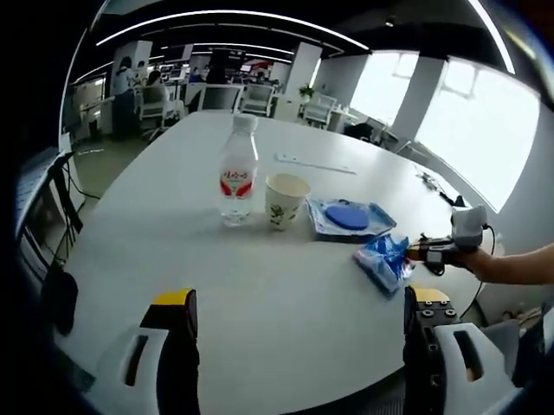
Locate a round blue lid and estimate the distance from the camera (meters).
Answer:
(349,216), 0.382 meters

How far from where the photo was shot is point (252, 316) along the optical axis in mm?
192

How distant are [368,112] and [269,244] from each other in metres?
4.124

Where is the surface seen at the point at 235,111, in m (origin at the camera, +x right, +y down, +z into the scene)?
(-0.641, -1.108, 1.695)

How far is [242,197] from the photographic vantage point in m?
0.261

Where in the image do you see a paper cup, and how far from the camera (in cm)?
(286, 201), 27.1 cm

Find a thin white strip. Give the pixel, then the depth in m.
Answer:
(316, 164), 0.589 m

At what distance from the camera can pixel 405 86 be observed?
7.657ft

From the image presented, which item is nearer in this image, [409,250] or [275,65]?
[409,250]

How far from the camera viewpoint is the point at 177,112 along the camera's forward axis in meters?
2.174

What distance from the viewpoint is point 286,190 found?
305 millimetres

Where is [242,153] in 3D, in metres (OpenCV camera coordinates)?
(-0.068, -0.078, 0.224)

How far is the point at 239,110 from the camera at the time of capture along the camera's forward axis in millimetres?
2608

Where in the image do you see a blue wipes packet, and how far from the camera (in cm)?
(385,259), 28.7 cm

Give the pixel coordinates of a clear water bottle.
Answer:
(238, 173)

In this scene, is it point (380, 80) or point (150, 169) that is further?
point (380, 80)

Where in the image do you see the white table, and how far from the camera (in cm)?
(173, 259), 21.3 cm

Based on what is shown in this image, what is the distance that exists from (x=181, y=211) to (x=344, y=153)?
72.5 cm

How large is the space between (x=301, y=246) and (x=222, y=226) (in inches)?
5.41

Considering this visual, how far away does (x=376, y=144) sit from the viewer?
262.3 centimetres

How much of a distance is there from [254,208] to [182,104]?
3.174 m

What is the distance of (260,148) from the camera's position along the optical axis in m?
0.579

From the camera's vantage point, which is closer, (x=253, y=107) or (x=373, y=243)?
(x=373, y=243)
